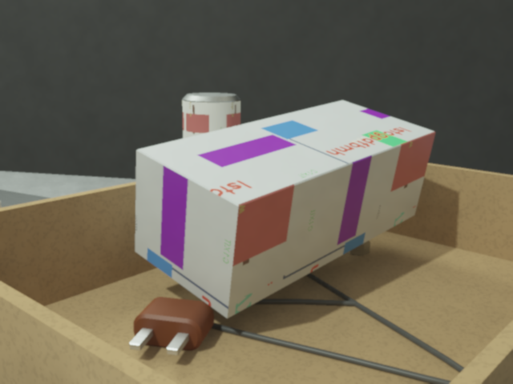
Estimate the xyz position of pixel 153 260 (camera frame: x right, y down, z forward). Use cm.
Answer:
(-6.8, 4.6, 38.0)

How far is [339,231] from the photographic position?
40.1 centimetres

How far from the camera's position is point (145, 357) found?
0.326m

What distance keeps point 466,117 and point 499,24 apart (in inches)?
5.18

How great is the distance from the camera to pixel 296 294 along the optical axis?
41.2cm

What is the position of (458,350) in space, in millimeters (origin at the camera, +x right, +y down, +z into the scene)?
(120, 94, 338)

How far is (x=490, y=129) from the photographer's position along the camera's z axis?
81.6 centimetres

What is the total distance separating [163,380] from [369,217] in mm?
278

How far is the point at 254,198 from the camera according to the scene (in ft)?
1.034

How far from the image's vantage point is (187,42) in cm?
87.6

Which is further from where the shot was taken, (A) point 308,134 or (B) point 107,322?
(A) point 308,134

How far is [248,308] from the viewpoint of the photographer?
38.9cm

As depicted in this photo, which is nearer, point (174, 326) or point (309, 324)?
point (174, 326)

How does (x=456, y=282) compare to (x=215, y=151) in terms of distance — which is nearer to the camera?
(x=215, y=151)

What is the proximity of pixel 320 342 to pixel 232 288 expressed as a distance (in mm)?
65

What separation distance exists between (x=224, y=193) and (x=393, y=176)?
0.167 m

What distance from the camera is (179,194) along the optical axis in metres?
0.340
